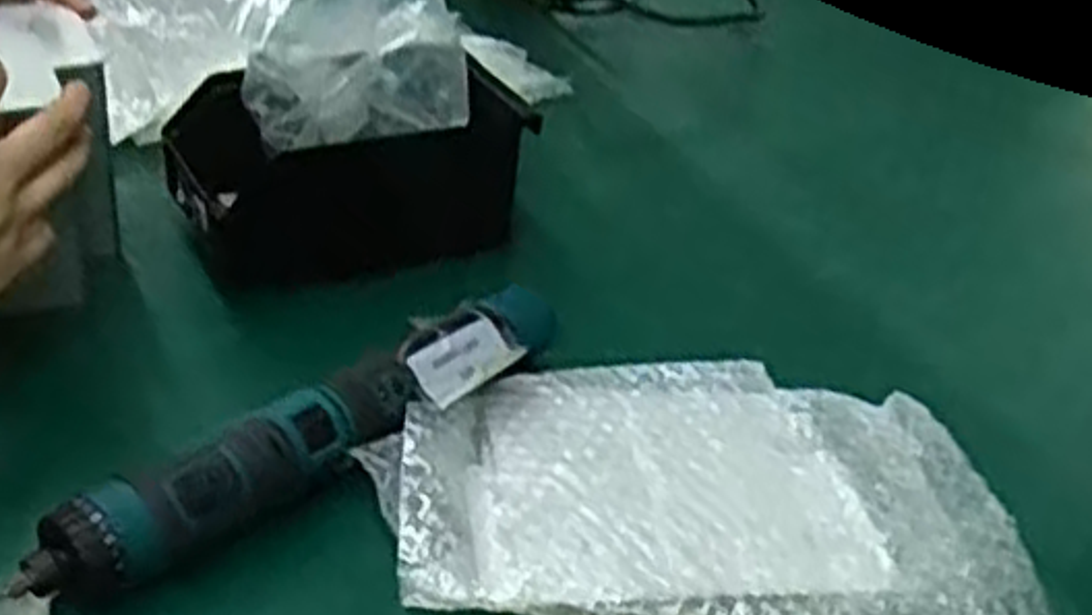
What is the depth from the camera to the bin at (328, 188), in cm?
71.8
